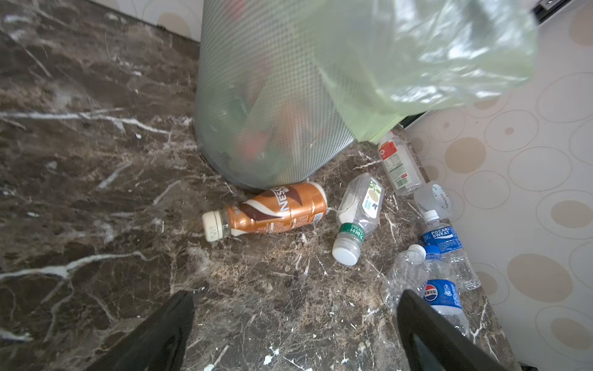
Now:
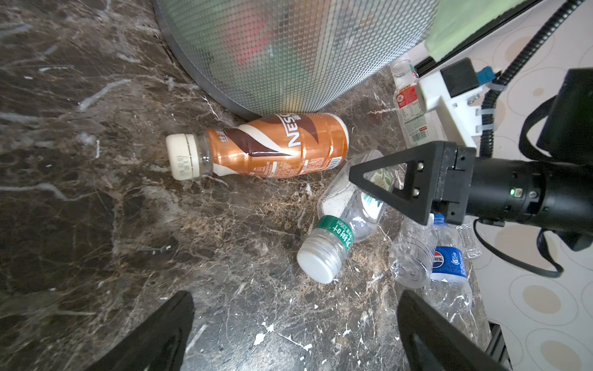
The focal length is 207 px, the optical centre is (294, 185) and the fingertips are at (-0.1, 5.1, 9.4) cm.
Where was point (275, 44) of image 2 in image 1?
[267, 147]
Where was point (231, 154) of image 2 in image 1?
[242, 221]
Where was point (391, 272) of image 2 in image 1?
[386, 306]
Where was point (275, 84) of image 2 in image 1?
[270, 169]
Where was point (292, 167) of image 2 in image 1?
[285, 225]
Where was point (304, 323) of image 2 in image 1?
[304, 349]
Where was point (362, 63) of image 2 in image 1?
[322, 153]
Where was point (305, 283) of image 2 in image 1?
[304, 316]
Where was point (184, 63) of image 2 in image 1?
[211, 163]
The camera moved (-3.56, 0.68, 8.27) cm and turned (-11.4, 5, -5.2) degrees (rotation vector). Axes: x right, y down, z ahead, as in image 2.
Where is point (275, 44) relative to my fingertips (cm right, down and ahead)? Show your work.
In image 1: (267, 147)
Lens distortion: small, but non-square pixels can throw off triangulation
Estimated depth ≈ 14.1 cm
Right of the camera ≈ -1.2 cm
Down from the camera ≈ -9.0 cm
From the fingertips = (right, down, depth) - fingertips = (-1.2, -9.0, 14.1) - (-0.1, 5.1, 9.4) = (-1.1, -14.1, 4.7) cm
Between the fingers? no
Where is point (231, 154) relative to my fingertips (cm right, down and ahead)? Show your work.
In image 1: (242, 221)
Lens distortion: small, but non-square pixels can throw off triangulation
Estimated depth ≈ 16.0 cm
Right of the camera ≈ -4.8 cm
Down from the camera ≈ -2.2 cm
From the fingertips = (right, down, depth) - fingertips = (-4.8, -2.2, 16.0) - (-0.1, 5.1, 9.4) = (-4.7, -7.3, 6.6) cm
Between the fingers? no
